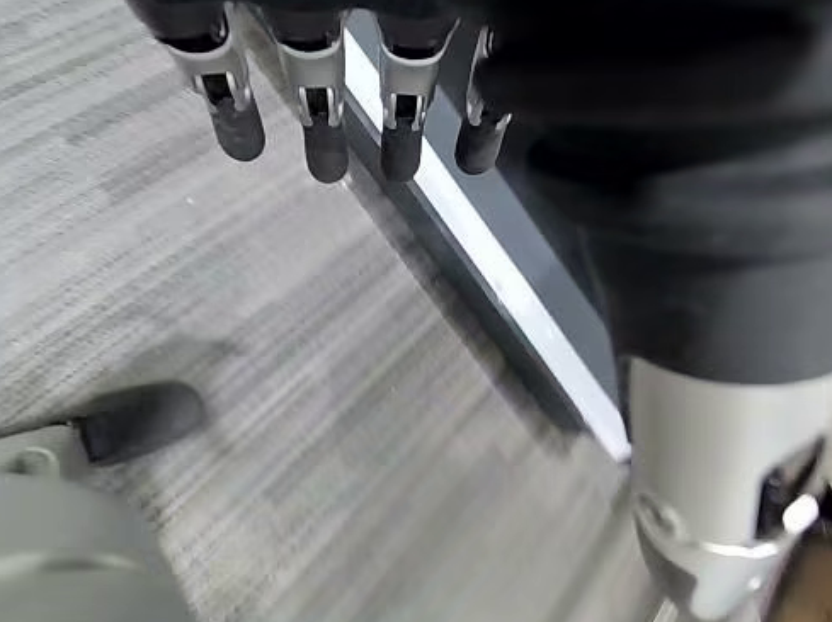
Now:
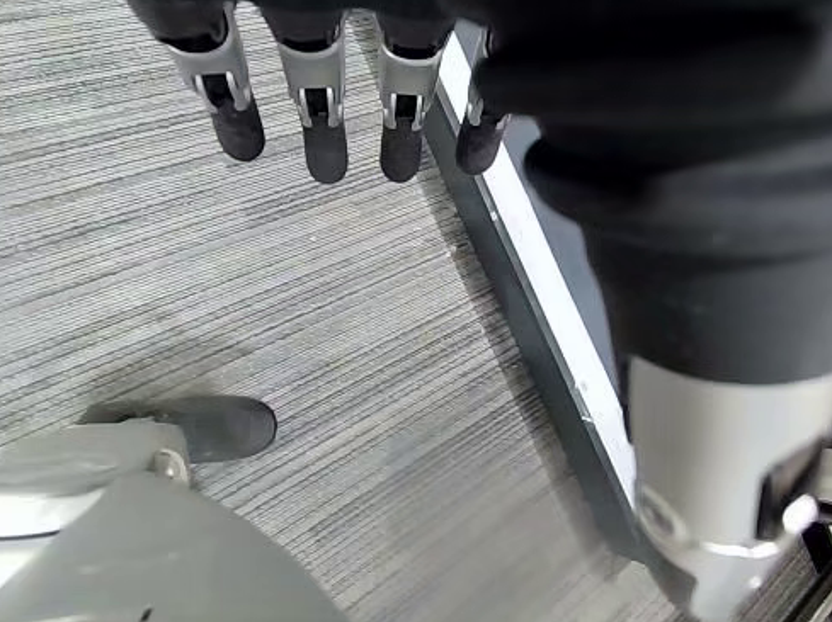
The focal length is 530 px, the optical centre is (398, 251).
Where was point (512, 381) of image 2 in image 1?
[437, 298]
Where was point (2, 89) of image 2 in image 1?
out of view
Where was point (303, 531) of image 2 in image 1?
[256, 496]
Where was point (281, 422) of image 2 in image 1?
[207, 398]
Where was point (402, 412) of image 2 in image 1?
[332, 356]
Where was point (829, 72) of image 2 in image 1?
on the gripper
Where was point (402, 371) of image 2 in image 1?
[323, 316]
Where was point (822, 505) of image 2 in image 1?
hidden
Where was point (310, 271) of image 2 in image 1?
[199, 239]
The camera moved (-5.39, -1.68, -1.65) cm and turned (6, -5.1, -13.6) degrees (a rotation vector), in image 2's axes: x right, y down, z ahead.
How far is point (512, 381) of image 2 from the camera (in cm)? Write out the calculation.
In image 1: (437, 298)
Lens distortion: small
With the camera's turn undone = (437, 298) rotated by (-6, 5.1, 13.6) degrees = (466, 369)
Parallax in x = 466 - 512 = -46 px
Pixels from centre = 466 - 398 = 68 px
Depth = (focal length * move right - pixels from centre * move ahead) / parallax = (530 * (-5.39) - 68 * (-1.65)) / (-46) = (-2856.7 - (-112.2)) / (-46) = -2744.5 / (-46) = 59.7 cm
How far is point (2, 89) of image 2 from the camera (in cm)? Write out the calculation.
In image 1: out of view, so can't triangulate
Depth ~ 48.5 cm
